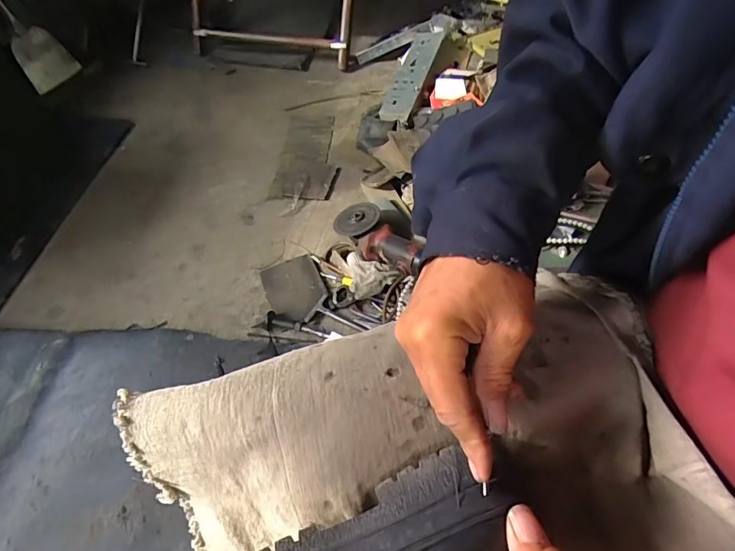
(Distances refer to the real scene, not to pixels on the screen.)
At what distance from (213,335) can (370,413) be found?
55.8cm

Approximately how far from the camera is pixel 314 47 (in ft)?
2.892

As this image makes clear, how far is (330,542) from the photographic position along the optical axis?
25.3 centimetres

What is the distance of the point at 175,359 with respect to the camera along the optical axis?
73.9 centimetres

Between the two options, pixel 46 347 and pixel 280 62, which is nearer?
pixel 46 347

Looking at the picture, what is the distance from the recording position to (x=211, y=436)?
291 millimetres

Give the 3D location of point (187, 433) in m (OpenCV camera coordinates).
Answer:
(-0.117, 0.103, 0.293)

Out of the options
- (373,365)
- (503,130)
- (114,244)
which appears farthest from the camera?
(114,244)

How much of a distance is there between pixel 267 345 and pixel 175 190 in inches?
15.74

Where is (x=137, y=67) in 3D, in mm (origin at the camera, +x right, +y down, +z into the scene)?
(-473, -428, 927)

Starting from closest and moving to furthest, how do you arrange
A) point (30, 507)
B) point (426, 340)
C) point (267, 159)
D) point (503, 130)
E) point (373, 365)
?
point (426, 340) < point (503, 130) < point (373, 365) < point (30, 507) < point (267, 159)

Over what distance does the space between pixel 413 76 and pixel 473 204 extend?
2.461 ft

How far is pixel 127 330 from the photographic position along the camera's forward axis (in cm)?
77.8

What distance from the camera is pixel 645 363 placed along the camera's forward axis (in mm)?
302

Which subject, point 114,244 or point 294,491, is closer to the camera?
point 294,491

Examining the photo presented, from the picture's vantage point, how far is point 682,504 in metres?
0.298

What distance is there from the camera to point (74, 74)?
970 mm

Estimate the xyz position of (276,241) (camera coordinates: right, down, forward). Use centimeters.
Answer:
(-18.0, -6.7, 89.0)

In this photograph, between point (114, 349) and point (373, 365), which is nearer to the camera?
point (373, 365)

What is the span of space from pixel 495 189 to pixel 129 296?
718mm

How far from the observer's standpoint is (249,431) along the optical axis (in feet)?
0.944

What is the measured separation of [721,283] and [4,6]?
1.228 m

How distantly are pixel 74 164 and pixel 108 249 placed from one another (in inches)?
9.71
